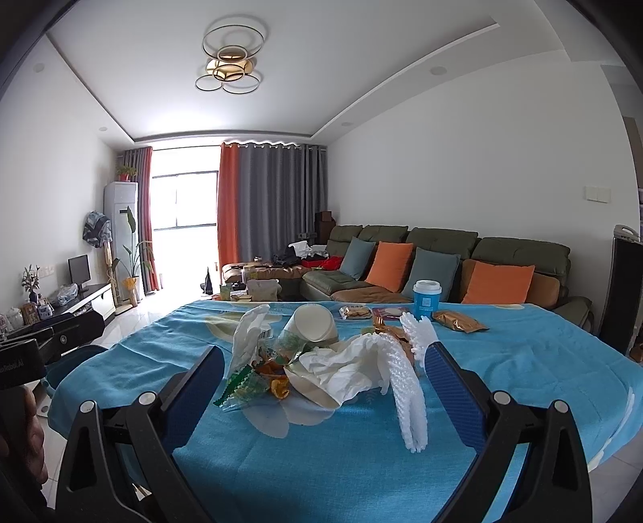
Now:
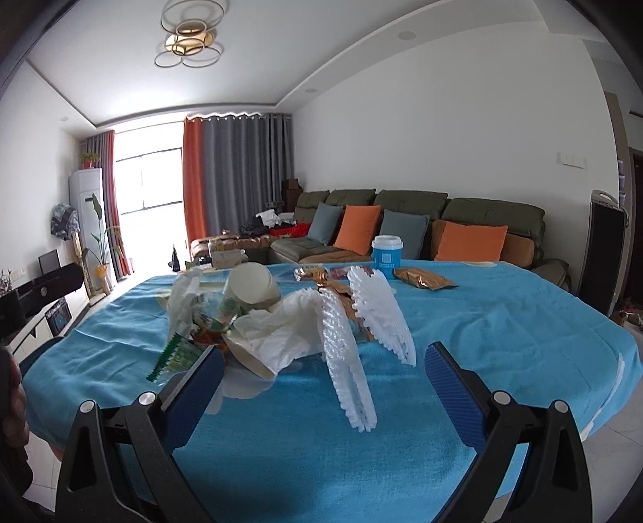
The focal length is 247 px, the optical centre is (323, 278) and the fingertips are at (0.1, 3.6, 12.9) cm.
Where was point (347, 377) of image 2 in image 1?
[409, 409]
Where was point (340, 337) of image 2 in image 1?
[409, 376]
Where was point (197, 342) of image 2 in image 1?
[260, 372]
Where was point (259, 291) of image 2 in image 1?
[322, 331]
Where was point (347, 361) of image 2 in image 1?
[412, 395]
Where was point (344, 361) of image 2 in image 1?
[411, 395]
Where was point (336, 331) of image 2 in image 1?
[404, 371]
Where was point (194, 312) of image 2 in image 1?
[260, 346]
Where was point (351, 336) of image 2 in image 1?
[414, 375]
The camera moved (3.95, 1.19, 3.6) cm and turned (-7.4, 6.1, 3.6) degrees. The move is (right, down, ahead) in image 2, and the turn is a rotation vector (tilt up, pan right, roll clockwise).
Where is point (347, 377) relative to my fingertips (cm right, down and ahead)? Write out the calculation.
Match in image 1: (409, 409)
Lens distortion: too large to triangulate
Estimated depth ≈ 14.7 cm
Right of the camera ≈ 1.5 cm
Down from the camera ≈ 6.3 cm
Offset = (right, down, depth) - fingertips = (1.5, 6.3, 14.7) - (0.1, 3.6, 12.9) = (1.4, 2.7, 1.8) cm
Between the fingers? no
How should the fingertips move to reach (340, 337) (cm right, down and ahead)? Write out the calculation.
Match in image 1: (409, 376)
Lens distortion: too large to triangulate
Estimated depth ≈ 16.0 cm
Right of the camera = (x - centre x) * depth / focal length = (340 - 323) * 16.0 / 247 = 1.1 cm
Down from the camera = (y - centre y) * depth / focal length = (337 - 278) * 16.0 / 247 = 3.8 cm
Offset = (right, down, depth) - fingertips = (1.1, 3.8, 16.0) - (0.1, 3.6, 12.9) = (1.0, 0.2, 3.1) cm
Between the fingers? no
